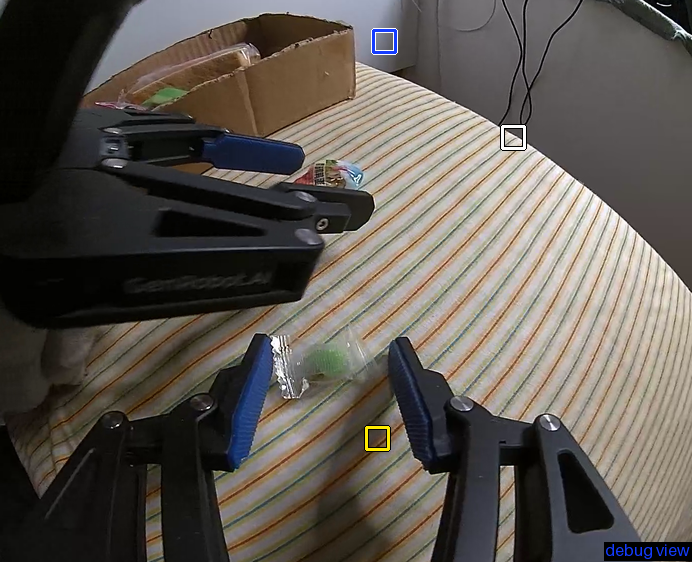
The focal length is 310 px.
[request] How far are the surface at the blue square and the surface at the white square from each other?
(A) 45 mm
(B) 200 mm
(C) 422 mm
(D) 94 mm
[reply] C
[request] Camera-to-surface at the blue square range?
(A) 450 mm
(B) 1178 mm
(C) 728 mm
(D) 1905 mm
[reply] A
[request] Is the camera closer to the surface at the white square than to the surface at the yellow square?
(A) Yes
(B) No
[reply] B
